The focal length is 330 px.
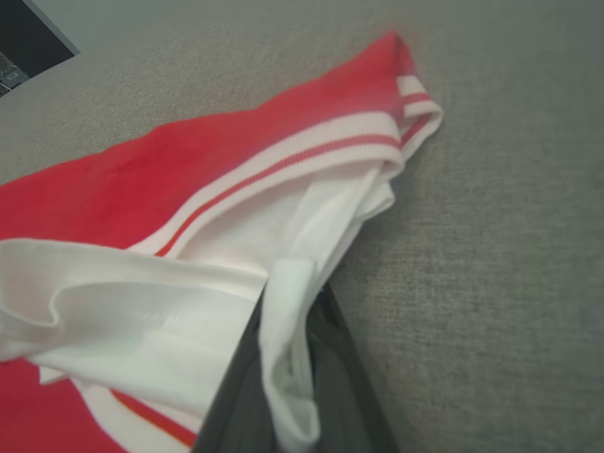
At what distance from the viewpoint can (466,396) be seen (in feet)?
0.249

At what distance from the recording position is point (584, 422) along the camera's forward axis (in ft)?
0.217

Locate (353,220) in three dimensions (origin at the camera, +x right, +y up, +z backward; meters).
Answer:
(0.014, 0.002, -0.096)

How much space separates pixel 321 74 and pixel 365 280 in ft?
0.327

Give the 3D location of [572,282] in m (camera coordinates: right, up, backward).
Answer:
(0.064, -0.013, -0.079)

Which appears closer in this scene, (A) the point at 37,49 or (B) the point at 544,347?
(B) the point at 544,347

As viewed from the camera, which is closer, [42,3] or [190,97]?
[190,97]

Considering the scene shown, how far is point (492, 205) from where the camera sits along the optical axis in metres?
0.095

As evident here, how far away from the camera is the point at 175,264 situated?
0.354 feet

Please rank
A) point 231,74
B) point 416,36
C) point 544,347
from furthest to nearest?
1. point 231,74
2. point 416,36
3. point 544,347

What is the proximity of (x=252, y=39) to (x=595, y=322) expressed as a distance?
20.8 cm

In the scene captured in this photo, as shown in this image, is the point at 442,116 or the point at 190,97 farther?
the point at 190,97

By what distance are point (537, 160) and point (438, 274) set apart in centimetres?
4.3

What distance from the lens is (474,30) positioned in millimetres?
132

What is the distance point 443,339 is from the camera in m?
0.083

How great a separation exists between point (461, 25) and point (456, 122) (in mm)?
52

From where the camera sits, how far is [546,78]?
0.109 metres

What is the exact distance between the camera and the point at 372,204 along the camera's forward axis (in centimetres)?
9.7

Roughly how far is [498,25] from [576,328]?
0.368 feet

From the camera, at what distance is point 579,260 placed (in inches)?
3.18

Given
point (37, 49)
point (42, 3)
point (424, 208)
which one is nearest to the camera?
point (424, 208)

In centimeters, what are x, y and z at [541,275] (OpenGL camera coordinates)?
(5.9, -1.2, -8.2)
